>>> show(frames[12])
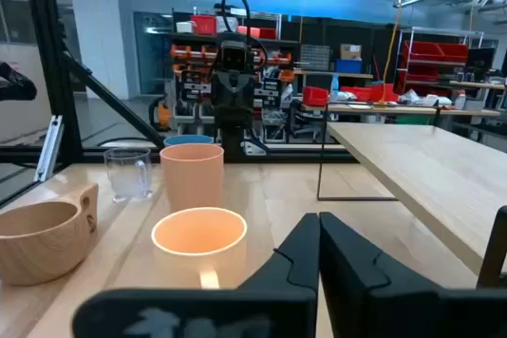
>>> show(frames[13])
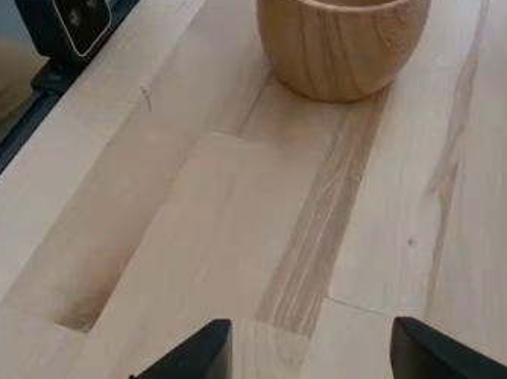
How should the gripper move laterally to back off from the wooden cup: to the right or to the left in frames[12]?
right
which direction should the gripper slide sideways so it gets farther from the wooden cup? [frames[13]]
left
